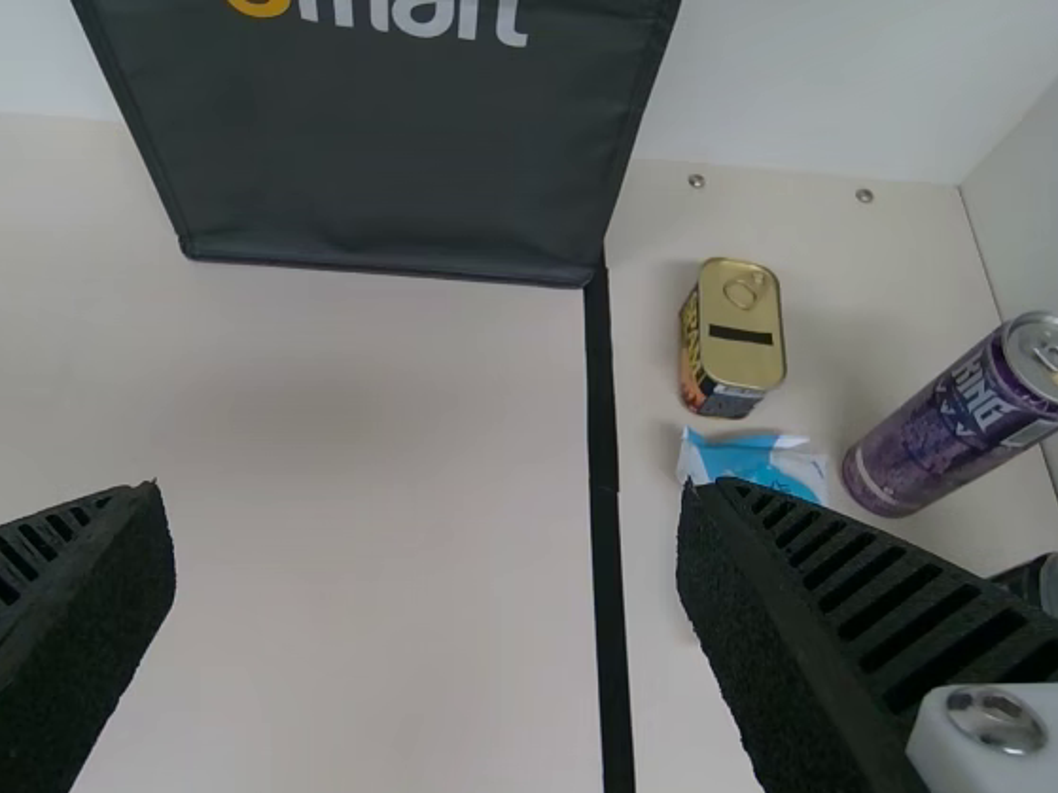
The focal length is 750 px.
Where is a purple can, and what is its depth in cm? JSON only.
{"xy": [1013, 388], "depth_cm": 35.4}
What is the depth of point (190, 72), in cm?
39.5
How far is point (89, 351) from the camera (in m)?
0.489
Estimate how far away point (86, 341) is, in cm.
49.2
